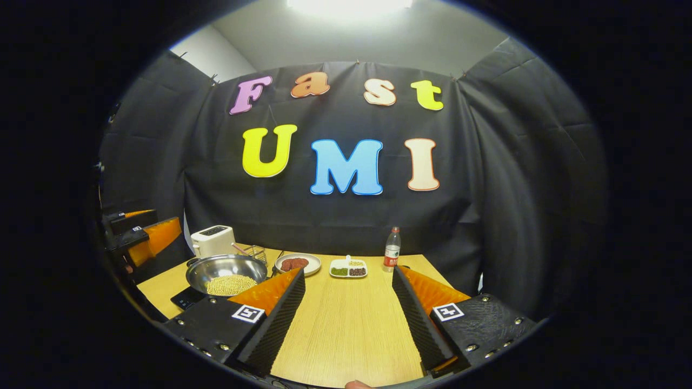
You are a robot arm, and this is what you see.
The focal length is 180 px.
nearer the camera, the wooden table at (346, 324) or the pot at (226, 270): wooden table
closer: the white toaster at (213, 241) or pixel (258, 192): white toaster at (213, 241)
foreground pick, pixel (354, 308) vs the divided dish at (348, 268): pixel (354, 308)
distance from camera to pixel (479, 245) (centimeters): 67.9
